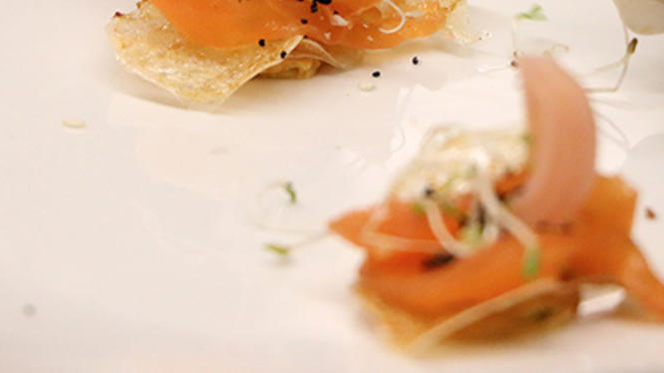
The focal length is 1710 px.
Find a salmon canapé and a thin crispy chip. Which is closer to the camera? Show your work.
Salmon canapé: at (509, 229), depth: about 23.5 cm
Thin crispy chip: at (255, 60), depth: about 30.9 cm
Comparison: 23.5 < 30.9
Answer: salmon canapé
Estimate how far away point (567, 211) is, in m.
0.236
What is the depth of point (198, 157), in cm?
28.6
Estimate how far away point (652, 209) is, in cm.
26.5
